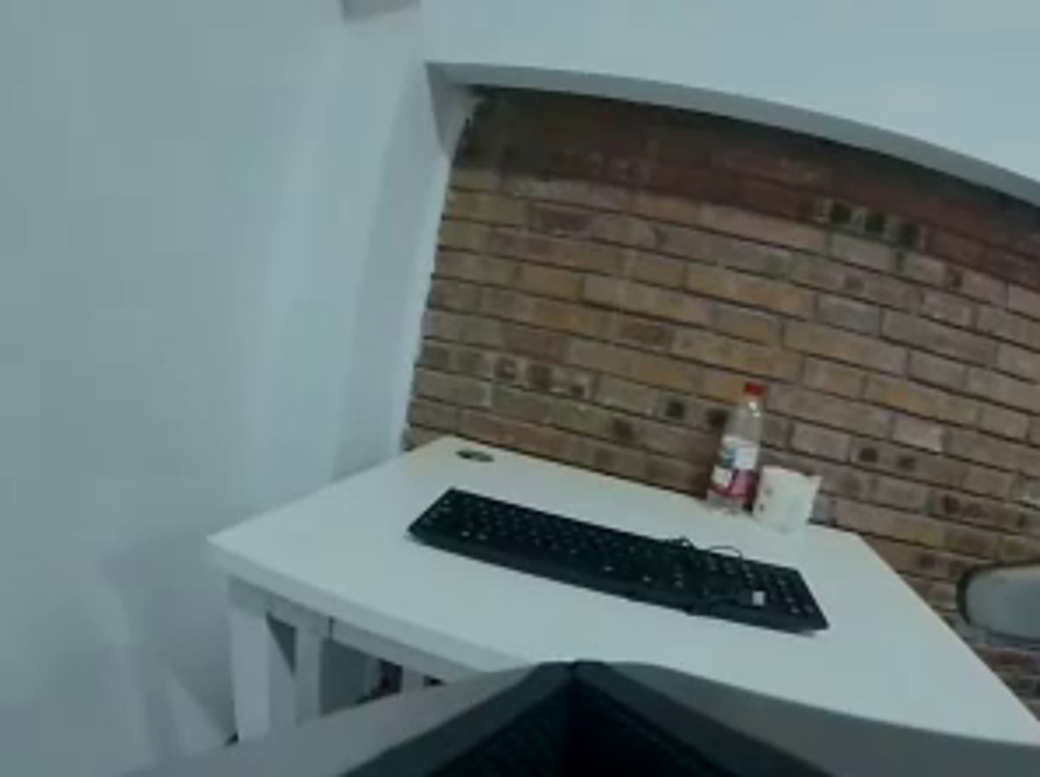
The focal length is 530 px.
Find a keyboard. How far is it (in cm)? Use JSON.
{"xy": [614, 558], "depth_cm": 54.7}
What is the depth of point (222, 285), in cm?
68.7
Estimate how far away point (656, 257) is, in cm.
91.5
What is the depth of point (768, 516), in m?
0.843
